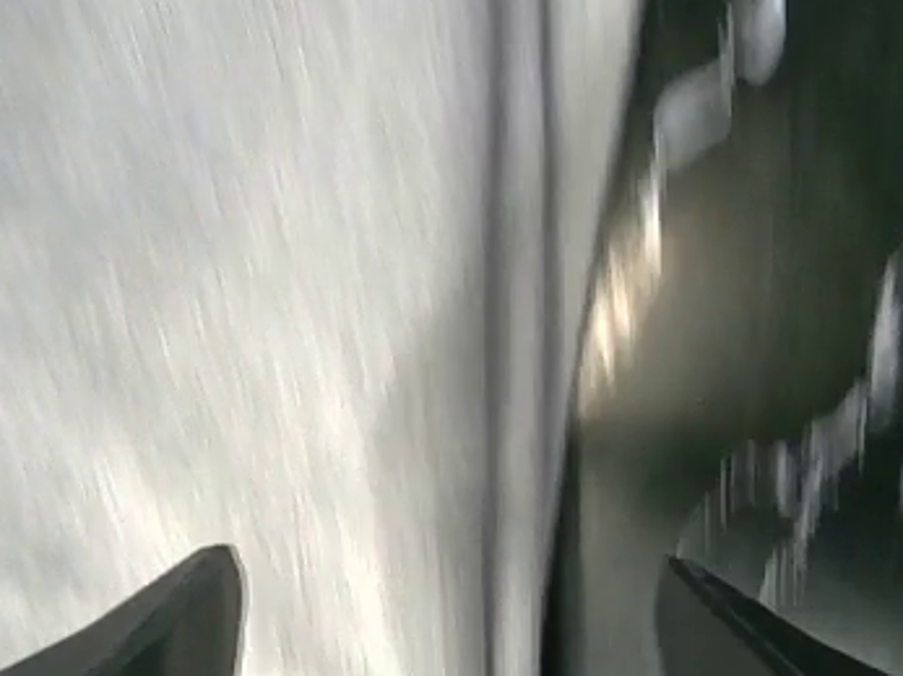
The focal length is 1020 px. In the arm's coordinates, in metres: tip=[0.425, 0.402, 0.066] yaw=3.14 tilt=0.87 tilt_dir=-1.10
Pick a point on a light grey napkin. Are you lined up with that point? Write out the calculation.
Light grey napkin: at (165, 230)
Spot straight below the gripper: (567, 524)
Offset right in the picture ≈ -0.095 m
Offset up in the picture ≈ 0.059 m
Picture right, in the arm's axes = (cos(yaw), sin(yaw)) = (cos(3.14), sin(3.14)) = (-1.000, 0.002)
Picture up, in the arm's axes = (-sin(yaw), cos(yaw)) = (-0.002, -1.000)
Move = offset right × picture right + offset up × picture up = -0.095 × (-1.000, 0.002) + 0.059 × (-0.002, -1.000) = (0.095, -0.059) m
New position = tip + move = (0.425, 0.402) + (0.095, -0.059) = (0.520, 0.343) m
Distance to move = √(0.095² + (-0.059)²) = 0.112 m
Lined up (within 0.02 m)? 0.112 ≥ 0.02, so no
